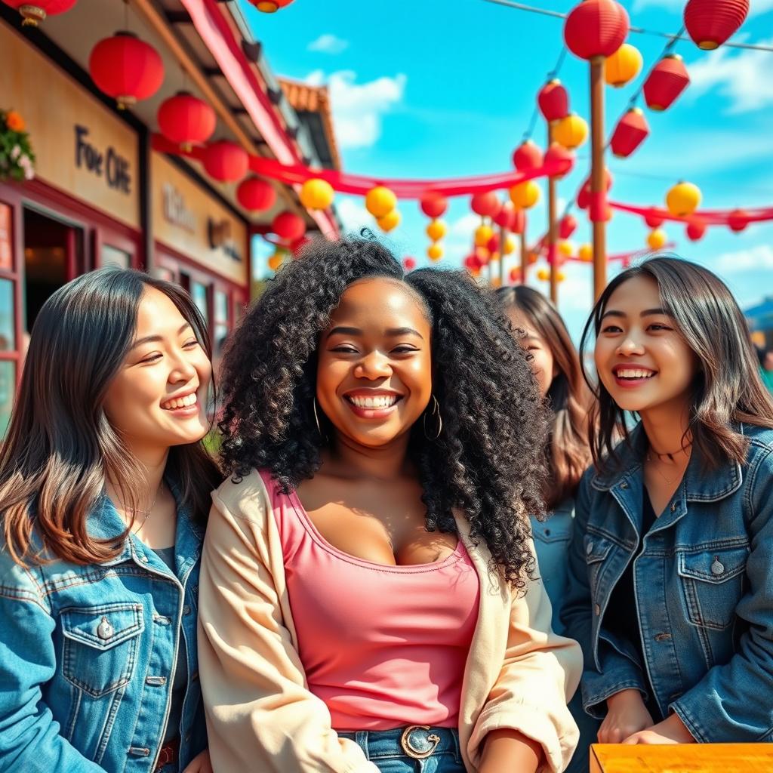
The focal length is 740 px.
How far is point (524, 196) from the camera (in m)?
6.512
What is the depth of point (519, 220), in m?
9.312
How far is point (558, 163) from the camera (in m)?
5.906
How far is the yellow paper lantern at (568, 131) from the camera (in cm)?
517.6
